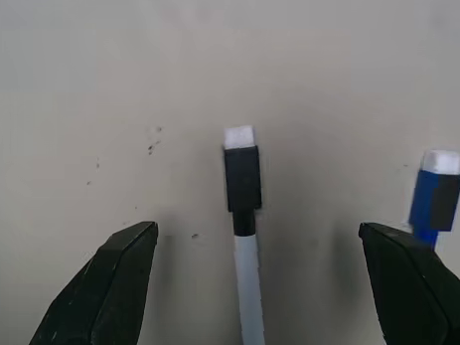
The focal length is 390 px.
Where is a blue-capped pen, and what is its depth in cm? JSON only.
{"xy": [431, 198], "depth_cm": 15.7}
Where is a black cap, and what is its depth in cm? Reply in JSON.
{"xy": [244, 231], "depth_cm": 15.5}
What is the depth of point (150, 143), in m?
0.14
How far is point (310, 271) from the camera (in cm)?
16.4
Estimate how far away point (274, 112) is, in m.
0.14
